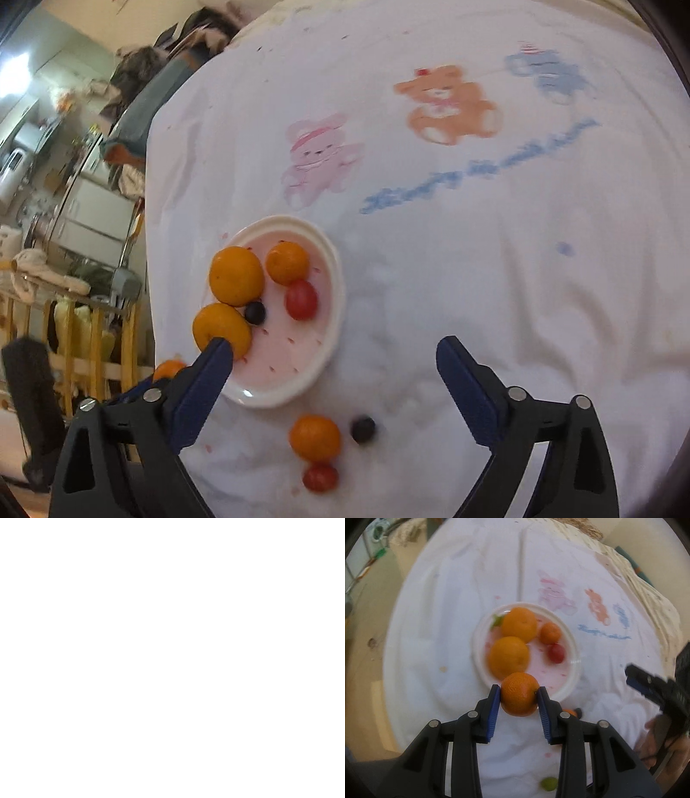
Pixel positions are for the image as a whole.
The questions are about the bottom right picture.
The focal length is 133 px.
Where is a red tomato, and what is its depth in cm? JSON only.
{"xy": [557, 652], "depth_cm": 23.4}
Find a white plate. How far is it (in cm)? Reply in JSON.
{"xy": [569, 688], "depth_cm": 21.6}
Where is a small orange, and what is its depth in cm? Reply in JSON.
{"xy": [519, 693], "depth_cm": 11.2}
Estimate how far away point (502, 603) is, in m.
0.248
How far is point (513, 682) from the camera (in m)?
0.117
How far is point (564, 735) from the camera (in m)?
0.063
